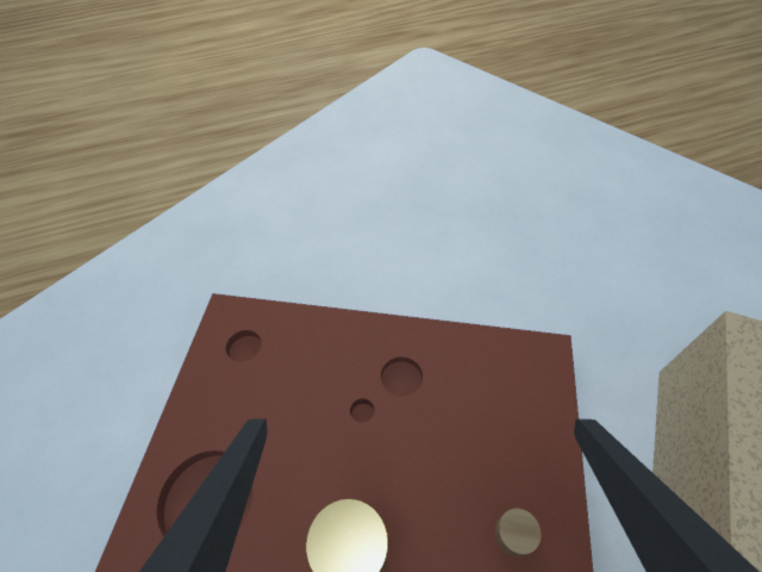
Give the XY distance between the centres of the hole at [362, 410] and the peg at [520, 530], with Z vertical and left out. 8.5 centimeters
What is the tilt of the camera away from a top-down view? 35 degrees
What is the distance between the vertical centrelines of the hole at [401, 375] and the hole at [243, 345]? 8.6 centimeters
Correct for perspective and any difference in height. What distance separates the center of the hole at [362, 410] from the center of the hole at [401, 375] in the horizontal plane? 2.7 centimeters
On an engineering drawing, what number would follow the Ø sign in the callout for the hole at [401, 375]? 2.2 centimeters
